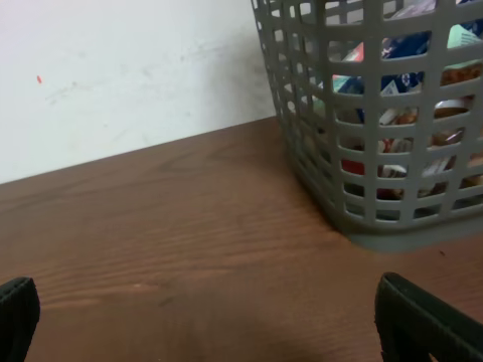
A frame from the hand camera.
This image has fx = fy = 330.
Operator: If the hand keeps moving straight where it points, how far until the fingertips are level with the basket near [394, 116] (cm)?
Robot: 14.7
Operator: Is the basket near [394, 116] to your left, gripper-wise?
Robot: no
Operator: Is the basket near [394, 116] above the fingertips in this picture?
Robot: yes
